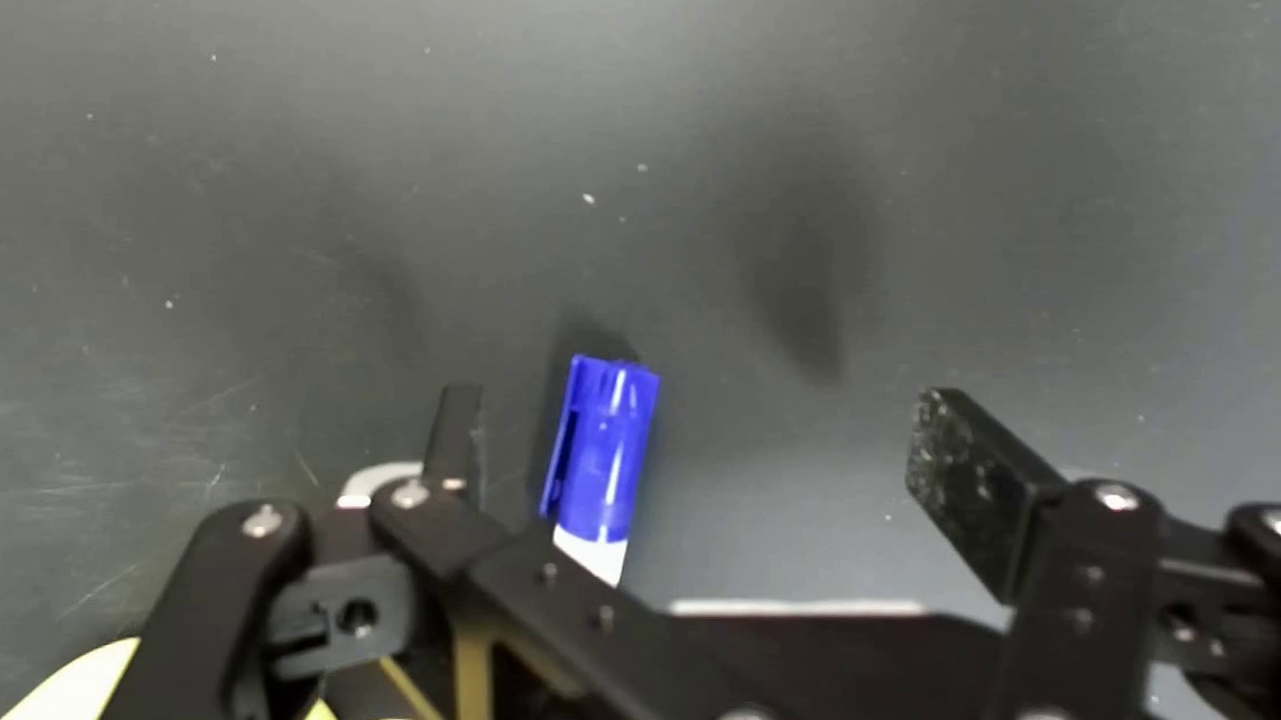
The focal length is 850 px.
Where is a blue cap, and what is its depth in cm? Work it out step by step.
Pixel: (611, 385)
Edge pixels: (580, 537), (617, 362)
Apparent size = √((617 - 580)² + (537 - 362)²) = 179 px
True size ≈ 3.9 cm
Depth = focal length × true size / apparent size = 850 × 3.9 / 179 = 18.5 cm
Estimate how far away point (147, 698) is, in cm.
8.1
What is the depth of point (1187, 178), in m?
0.180
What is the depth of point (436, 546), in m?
0.104
